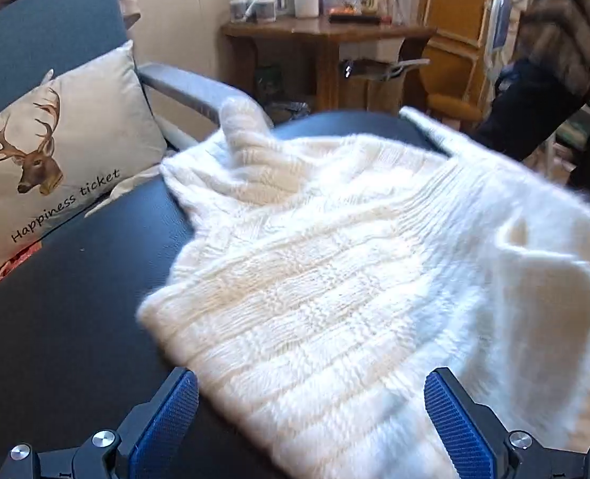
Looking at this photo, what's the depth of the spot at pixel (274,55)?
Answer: 1121 millimetres.
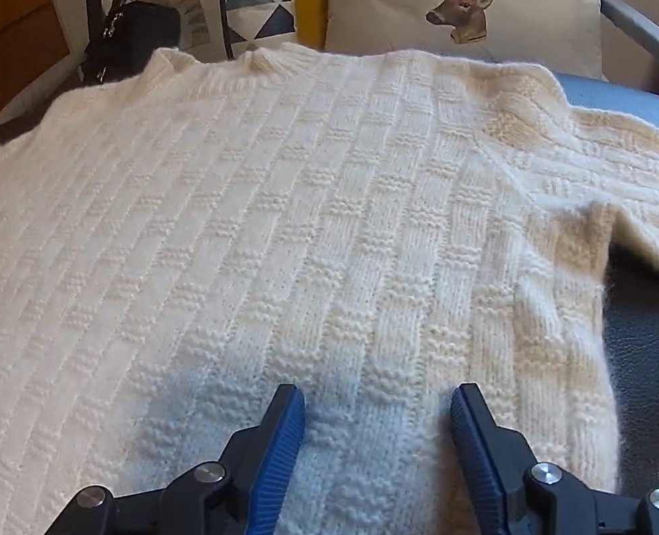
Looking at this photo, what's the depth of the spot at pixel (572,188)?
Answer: 171 millimetres.
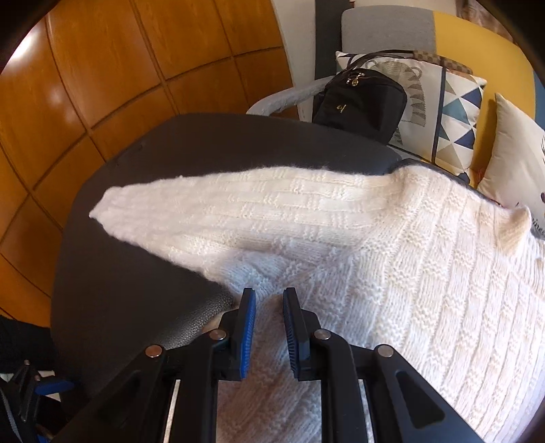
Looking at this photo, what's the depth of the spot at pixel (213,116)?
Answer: 474 millimetres.
